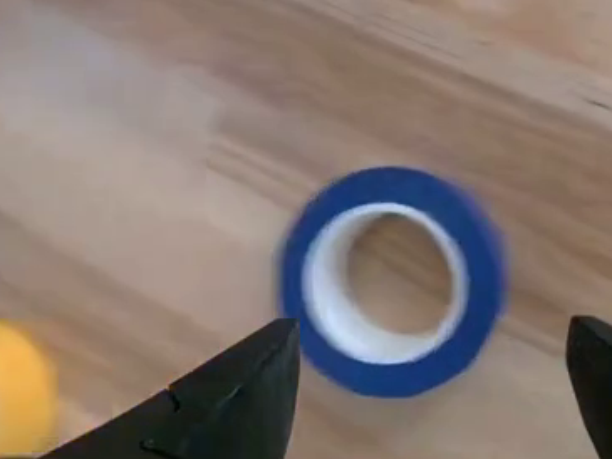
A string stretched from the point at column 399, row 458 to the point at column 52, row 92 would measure 18.2 cm.
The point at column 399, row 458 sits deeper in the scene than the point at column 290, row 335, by 7.0 cm.
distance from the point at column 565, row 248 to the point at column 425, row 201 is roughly 4.6 cm
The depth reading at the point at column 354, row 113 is 17.0 cm.
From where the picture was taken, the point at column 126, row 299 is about 21.0 cm away.
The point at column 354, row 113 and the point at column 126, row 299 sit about 10.9 cm from each other.
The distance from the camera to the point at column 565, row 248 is 14.6 cm.
